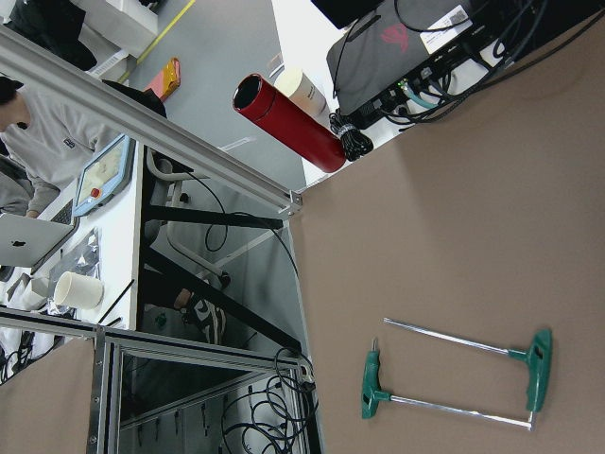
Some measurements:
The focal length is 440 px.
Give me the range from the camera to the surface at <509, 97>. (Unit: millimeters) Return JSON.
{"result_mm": 545}
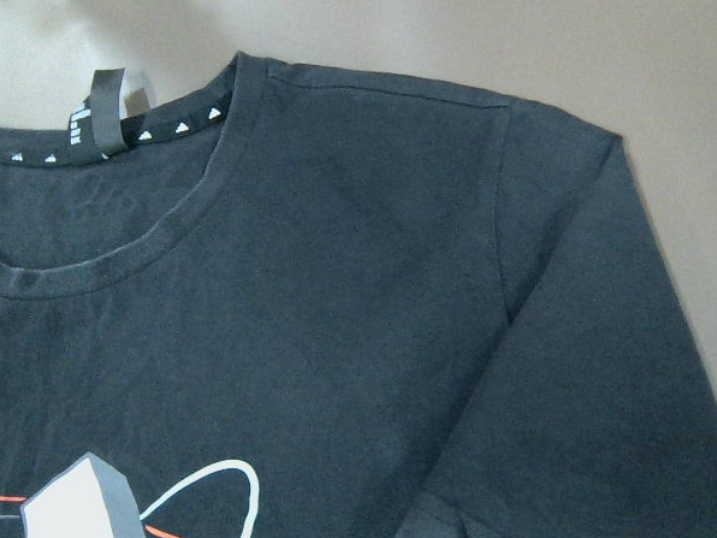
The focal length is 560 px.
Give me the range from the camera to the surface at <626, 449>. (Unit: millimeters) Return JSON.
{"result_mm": 202}
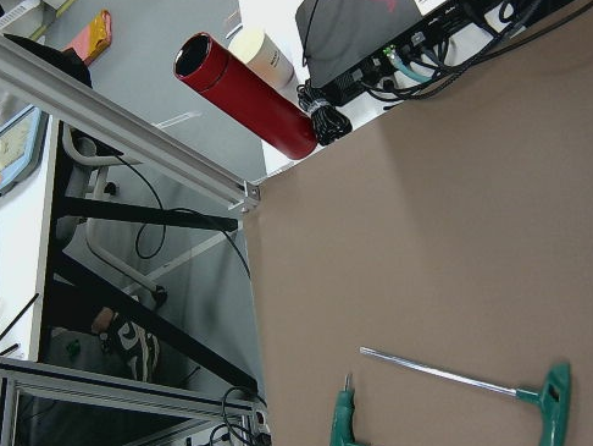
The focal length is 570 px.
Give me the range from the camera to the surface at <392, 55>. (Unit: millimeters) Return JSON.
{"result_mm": 667}
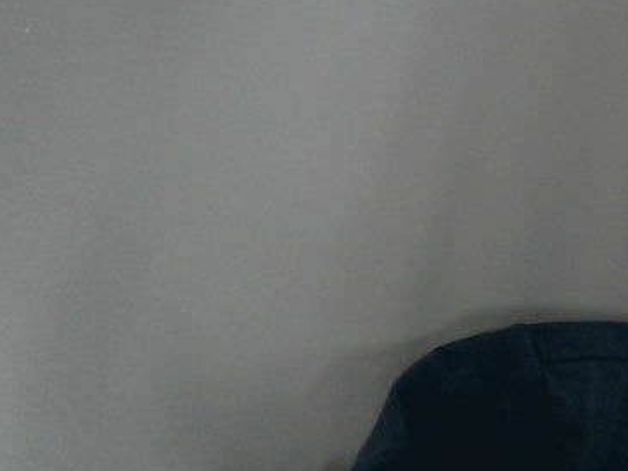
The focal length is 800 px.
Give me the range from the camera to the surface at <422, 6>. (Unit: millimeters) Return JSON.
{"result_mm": 284}
